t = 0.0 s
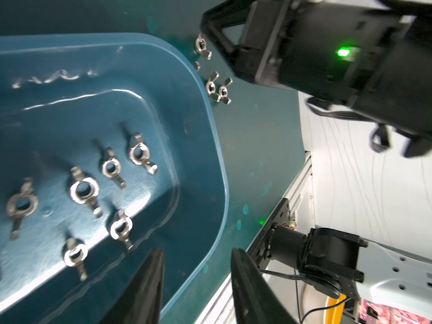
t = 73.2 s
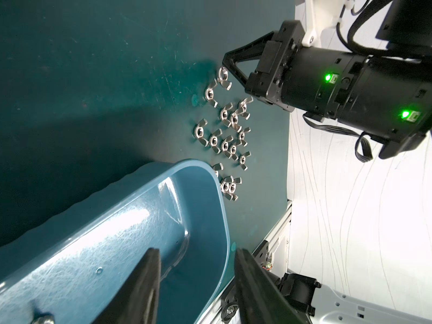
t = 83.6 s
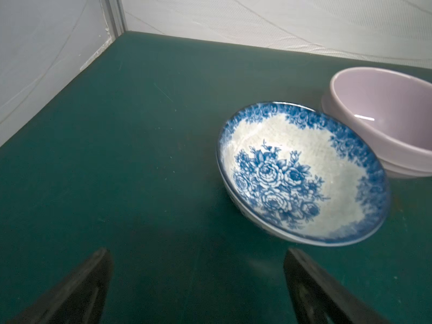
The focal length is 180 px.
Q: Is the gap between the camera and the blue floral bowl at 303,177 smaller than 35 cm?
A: Yes
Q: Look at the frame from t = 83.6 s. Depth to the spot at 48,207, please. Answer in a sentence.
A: The distance from the camera to the spot at 48,207 is 15 cm.
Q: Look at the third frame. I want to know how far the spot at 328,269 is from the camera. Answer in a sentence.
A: The distance from the camera to the spot at 328,269 comes out to 15 cm.
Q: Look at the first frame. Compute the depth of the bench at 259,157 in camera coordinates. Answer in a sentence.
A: The scene depth at the bench at 259,157 is 34 cm.
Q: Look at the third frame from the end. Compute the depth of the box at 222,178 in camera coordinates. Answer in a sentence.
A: The box at 222,178 is at a depth of 17 cm.
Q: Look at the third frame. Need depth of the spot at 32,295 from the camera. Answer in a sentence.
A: The spot at 32,295 has a depth from the camera of 11 cm.
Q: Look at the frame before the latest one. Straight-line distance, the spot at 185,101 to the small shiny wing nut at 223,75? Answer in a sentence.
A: The real-world distance between the spot at 185,101 and the small shiny wing nut at 223,75 is approximately 9 cm.
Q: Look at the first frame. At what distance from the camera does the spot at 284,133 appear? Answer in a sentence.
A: The spot at 284,133 is at a depth of 42 cm.
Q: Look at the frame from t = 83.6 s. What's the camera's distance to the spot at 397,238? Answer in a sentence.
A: From the lens, the spot at 397,238 is about 17 cm away.
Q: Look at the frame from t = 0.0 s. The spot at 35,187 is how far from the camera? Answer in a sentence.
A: The spot at 35,187 appears at a camera distance of 11 cm.
